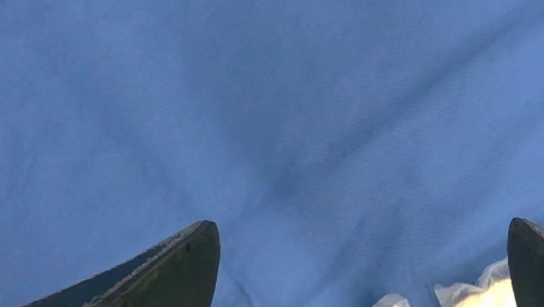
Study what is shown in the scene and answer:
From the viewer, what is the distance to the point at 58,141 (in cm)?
32.6

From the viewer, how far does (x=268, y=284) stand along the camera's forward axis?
0.318m

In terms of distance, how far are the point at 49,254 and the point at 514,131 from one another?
0.972 ft

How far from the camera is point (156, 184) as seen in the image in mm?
321

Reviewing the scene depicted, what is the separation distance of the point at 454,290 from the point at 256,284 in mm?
124

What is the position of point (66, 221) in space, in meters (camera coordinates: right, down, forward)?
(-0.121, 0.042, 0.329)

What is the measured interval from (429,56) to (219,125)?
5.29 inches

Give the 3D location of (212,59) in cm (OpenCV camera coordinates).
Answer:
(-3.3, -5.6, 31.2)

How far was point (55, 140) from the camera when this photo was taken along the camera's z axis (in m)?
0.326

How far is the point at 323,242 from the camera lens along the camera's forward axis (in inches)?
12.30

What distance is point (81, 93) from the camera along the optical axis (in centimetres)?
32.2

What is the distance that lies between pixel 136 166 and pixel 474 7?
227 millimetres

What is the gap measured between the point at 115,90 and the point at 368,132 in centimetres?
15.2

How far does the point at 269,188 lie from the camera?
12.35 inches

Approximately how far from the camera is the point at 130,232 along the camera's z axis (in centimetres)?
32.5

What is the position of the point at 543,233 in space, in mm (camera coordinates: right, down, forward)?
(67, 20, 114)

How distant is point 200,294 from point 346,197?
185 mm

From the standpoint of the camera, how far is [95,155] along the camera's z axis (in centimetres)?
32.4
